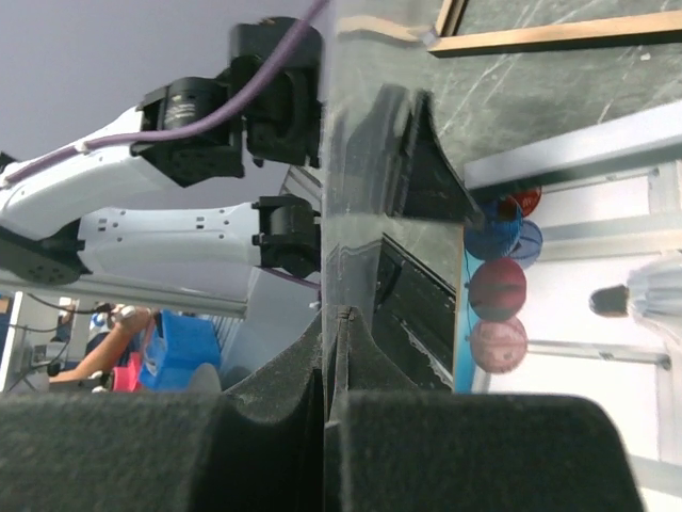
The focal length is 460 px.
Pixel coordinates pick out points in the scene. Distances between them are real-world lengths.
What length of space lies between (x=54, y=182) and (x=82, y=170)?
0.109 feet

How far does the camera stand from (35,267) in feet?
1.590

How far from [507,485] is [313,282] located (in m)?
0.613

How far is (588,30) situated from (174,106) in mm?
364

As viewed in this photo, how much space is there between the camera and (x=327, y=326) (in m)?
0.117

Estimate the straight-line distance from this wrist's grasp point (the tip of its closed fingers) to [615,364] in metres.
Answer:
0.277

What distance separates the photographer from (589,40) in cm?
39.7

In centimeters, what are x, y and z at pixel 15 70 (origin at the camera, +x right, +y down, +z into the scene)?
(-43.7, -24.8, 63.0)

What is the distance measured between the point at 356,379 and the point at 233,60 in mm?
301

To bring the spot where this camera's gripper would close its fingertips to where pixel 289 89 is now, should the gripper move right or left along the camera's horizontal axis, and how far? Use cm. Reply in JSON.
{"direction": "left", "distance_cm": 3.8}

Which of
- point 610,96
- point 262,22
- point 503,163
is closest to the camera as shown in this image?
point 262,22

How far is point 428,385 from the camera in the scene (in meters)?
0.479

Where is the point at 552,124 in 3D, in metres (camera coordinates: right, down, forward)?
(0.196, -0.122, 0.418)

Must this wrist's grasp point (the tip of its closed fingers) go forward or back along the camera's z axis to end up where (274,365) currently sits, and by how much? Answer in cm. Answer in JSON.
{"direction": "back", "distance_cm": 5.6}

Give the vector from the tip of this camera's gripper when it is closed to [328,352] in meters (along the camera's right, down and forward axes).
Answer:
(-0.003, 0.003, -0.050)

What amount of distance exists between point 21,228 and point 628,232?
0.533m

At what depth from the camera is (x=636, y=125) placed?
351mm

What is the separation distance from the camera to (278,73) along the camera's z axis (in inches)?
12.76

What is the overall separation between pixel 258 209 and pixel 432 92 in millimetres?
260

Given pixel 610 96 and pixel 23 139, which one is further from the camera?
pixel 23 139

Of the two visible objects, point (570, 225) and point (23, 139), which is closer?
point (570, 225)

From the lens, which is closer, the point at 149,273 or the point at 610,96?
the point at 610,96

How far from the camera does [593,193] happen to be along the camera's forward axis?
0.369 meters

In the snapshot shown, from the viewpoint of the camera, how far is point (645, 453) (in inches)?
11.85

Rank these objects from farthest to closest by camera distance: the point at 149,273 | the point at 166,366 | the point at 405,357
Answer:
the point at 166,366 > the point at 149,273 > the point at 405,357

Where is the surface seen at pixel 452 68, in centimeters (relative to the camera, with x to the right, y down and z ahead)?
(13.4, -22.5, 54.8)

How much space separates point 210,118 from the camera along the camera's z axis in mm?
355
